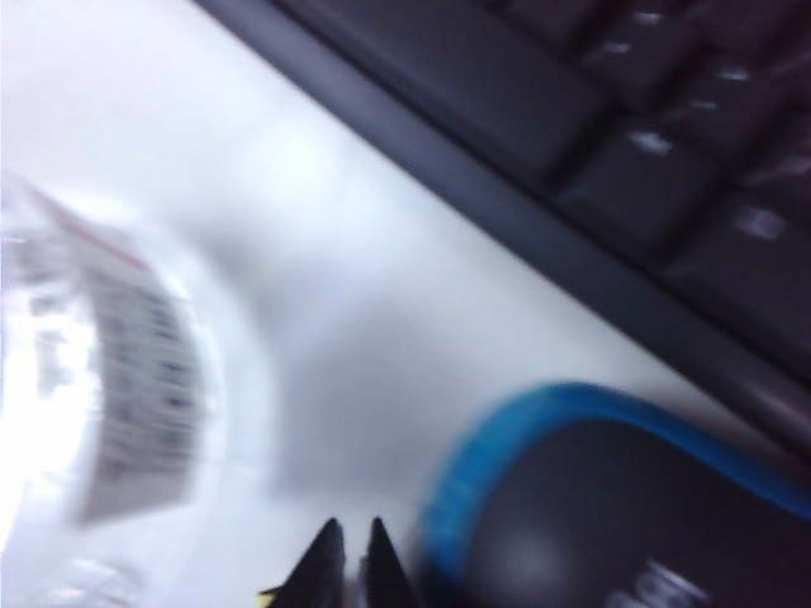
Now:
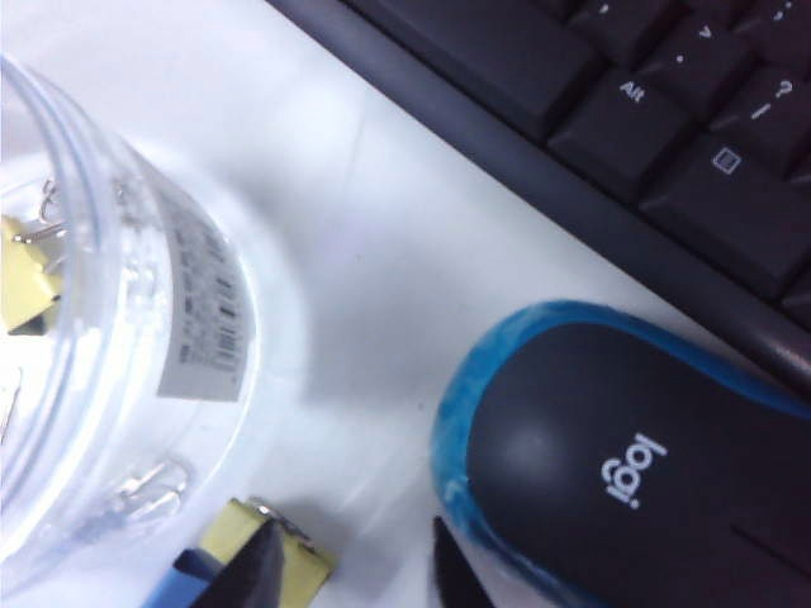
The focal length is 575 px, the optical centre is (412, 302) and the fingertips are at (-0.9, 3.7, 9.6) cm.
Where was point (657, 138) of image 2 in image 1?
[678, 196]
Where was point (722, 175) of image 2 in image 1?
[753, 237]
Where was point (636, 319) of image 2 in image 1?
[654, 409]
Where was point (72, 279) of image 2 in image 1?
out of view
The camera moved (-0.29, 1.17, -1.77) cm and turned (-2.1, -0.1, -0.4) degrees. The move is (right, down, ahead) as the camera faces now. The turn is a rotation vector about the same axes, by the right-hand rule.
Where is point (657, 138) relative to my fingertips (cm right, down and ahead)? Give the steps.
Match in image 1: (678, 196)
Lens distortion: small
With the camera's turn undone = (678, 196) rotated by (2.1, 0.1, 0.4) degrees = (682, 176)
Disparity in y = 176 - 138 = 38 px
Pixels from centre = 176 - 302 = -126 px
Depth = (focal length * move down - pixels from centre * move ahead) / disparity = (575 * 1.17 - (-126) * (-1.77)) / 38 = (672.75 - 223.02) / 38 = 449.73 / 38 = 11.8 cm
Right of the camera = (x - centre x) * depth / focal length = (657 - 412) * 11.8 / 575 = 5.0 cm
Down from the camera = (y - centre y) * depth / focal length = (138 - 302) * 11.8 / 575 = -3.4 cm
Offset = (right, down, depth) - fingertips = (5.0, -3.4, 11.8) - (-0.9, 3.7, 9.6) = (5.9, -7.1, 2.2) cm
If I closed now, would that point be between the fingertips? no
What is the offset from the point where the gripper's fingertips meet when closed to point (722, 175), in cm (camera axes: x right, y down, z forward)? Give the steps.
Match in image 1: (753, 237)
Lens distortion: small
With the camera's turn undone = (753, 237) rotated by (2.1, 0.1, 0.4) degrees = (757, 218)
Disparity in y = 218 - 175 = 43 px
Pixels from centre = 218 - 302 = -84 px
Depth = (focal length * move down - pixels from centre * move ahead) / disparity = (575 * 1.17 - (-84) * (-1.77)) / 43 = (672.75 - 148.68) / 43 = 524.07 / 43 = 12.2 cm
Right of the camera = (x - centre x) * depth / focal length = (722 - 412) * 12.2 / 575 = 6.6 cm
Down from the camera = (y - centre y) * depth / focal length = (175 - 302) * 12.2 / 575 = -2.7 cm
Offset = (right, down, depth) - fingertips = (6.6, -2.7, 12.2) - (-0.9, 3.7, 9.6) = (7.5, -6.4, 2.6) cm
If I closed now, would that point be between the fingertips? no
